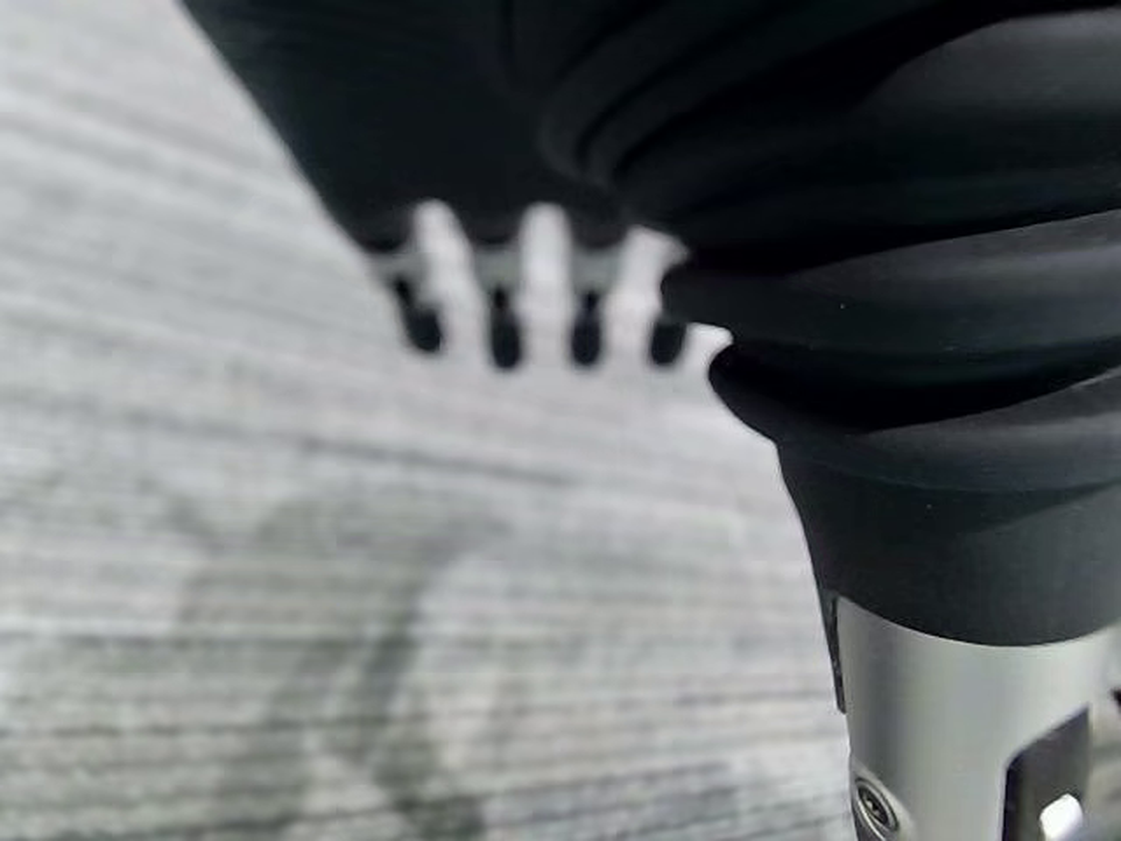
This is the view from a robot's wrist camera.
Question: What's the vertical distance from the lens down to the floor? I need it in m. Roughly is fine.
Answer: 0.25 metres

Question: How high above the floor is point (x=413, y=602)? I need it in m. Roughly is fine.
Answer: 0.00 metres

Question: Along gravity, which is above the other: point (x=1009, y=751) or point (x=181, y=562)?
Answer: point (x=1009, y=751)

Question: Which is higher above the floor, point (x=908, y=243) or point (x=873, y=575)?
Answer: point (x=908, y=243)

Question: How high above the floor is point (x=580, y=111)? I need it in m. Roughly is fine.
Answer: 0.22 metres

